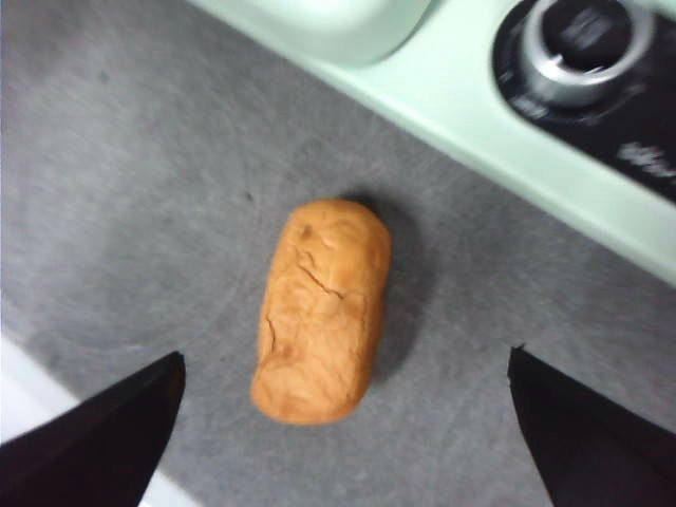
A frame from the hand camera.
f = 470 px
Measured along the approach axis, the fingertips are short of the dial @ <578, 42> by 4 centimetres.
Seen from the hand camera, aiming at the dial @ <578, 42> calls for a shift up.
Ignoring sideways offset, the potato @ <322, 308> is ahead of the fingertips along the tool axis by 5 centimetres.
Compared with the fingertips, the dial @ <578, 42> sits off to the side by 7 centimetres to the right.
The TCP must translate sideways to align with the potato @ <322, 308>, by 1 centimetre to the left.
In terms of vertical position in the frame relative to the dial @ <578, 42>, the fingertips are further down.
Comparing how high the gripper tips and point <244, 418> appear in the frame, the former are higher.
